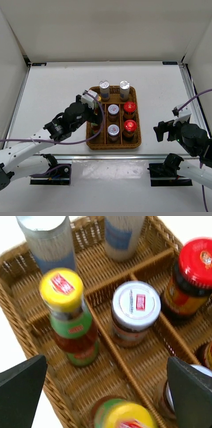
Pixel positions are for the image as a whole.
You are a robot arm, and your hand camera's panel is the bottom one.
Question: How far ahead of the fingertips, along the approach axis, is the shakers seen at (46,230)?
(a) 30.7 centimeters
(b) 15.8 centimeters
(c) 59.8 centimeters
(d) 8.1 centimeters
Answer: (b)

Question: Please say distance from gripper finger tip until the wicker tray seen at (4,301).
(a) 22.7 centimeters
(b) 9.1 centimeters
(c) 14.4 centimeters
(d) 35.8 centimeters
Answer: (a)

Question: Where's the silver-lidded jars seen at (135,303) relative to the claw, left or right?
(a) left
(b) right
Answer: (b)

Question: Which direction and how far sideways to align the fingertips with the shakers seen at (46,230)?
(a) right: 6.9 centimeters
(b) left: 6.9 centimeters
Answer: (b)

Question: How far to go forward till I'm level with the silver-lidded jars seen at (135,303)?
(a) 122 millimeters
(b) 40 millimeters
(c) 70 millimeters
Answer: (a)

